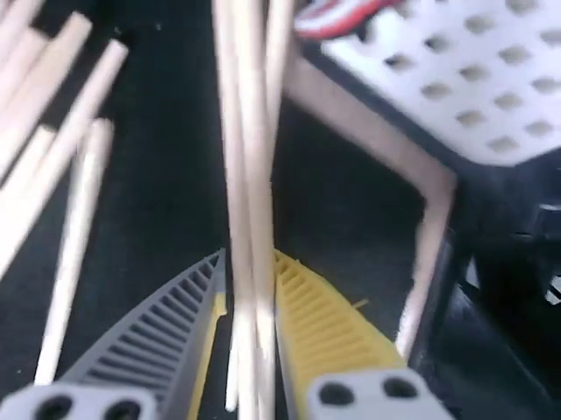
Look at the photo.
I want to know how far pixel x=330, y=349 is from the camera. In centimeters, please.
8.8 cm
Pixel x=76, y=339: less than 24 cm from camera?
yes
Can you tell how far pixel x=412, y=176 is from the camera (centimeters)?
12.7 cm
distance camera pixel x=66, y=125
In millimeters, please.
123 mm
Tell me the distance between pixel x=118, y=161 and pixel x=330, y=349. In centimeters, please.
8.6 cm
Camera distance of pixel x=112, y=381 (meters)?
0.078 m
